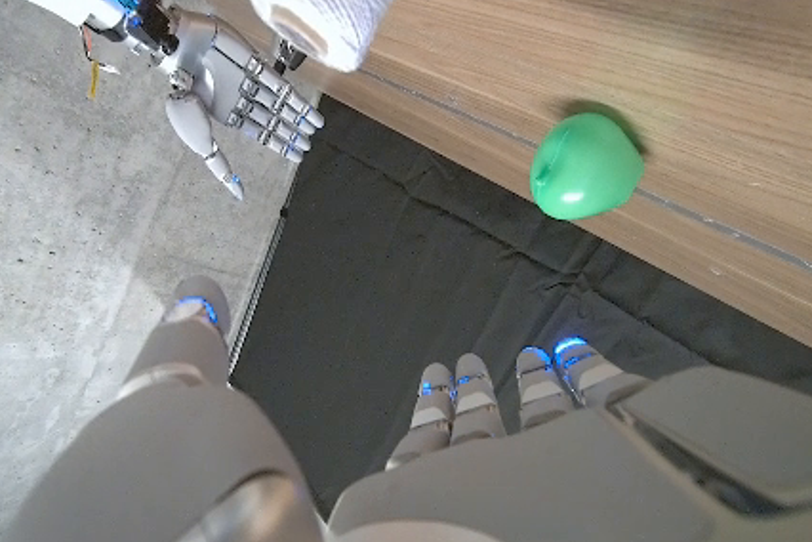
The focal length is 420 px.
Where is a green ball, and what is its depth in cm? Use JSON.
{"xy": [586, 174], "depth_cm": 30.3}
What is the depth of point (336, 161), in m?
1.096
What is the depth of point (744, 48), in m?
0.187
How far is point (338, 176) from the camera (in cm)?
109.5
